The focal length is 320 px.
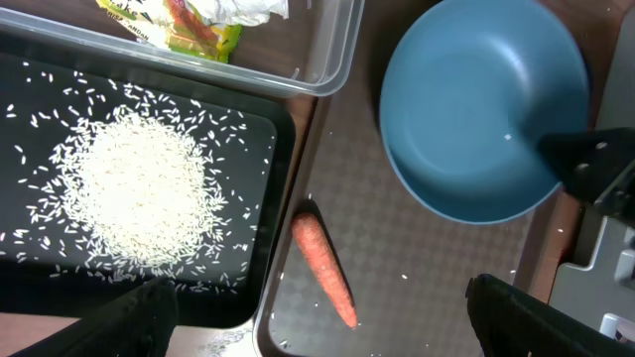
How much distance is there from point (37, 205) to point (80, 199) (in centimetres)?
3.1

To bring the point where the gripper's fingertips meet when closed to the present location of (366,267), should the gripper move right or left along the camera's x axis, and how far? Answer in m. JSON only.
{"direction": "right", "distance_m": 0.048}

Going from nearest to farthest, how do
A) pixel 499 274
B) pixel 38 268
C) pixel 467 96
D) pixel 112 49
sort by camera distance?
1. pixel 112 49
2. pixel 38 268
3. pixel 467 96
4. pixel 499 274

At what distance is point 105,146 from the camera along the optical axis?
26.0 cm

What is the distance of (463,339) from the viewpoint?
1.209 ft

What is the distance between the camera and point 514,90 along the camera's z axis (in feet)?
1.113

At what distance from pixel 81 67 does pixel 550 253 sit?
516mm

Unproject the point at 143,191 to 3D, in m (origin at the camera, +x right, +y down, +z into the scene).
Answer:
(-0.148, 0.011, 0.270)

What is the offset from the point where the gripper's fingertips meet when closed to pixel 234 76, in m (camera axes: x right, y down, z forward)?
(-0.050, -0.095, 0.099)

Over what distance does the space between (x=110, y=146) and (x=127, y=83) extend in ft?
0.172

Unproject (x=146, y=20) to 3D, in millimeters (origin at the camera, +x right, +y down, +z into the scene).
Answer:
(-118, -108, 217)

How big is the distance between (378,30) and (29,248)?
1.157 ft

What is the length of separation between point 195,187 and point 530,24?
35.3 centimetres

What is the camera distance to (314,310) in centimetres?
31.9

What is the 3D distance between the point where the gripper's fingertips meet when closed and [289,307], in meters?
0.237

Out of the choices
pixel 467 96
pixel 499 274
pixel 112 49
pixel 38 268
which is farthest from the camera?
pixel 499 274

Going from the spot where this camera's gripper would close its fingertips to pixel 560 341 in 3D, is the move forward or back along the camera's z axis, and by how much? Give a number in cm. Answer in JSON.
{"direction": "back", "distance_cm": 3.7}

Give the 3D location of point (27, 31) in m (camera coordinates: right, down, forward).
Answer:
(-0.190, -0.096, 0.208)

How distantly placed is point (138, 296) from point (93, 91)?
240 mm

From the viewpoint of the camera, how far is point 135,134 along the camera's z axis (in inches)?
10.39

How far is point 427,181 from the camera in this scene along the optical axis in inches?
12.94

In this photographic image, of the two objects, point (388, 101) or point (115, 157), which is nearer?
point (115, 157)

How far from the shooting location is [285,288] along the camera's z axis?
1.014 feet

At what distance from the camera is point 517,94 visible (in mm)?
338

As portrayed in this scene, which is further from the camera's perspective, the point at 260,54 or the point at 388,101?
the point at 388,101

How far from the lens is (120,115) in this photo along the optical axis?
260 millimetres

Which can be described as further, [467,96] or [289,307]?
[467,96]
